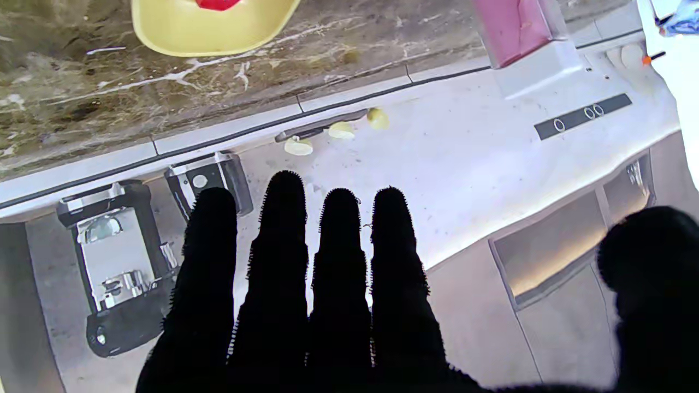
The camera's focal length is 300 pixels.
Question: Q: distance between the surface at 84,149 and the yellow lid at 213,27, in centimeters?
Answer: roughly 28.7 cm

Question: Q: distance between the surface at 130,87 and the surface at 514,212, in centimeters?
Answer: roughly 64.7 cm

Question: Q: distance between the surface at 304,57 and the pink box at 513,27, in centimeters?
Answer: roughly 22.6 cm

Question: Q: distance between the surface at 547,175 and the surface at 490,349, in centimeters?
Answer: roughly 38.4 cm

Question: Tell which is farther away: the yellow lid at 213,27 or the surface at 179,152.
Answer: The surface at 179,152 sits farther back.

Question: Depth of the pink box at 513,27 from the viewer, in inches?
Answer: 11.0 in, roughly.

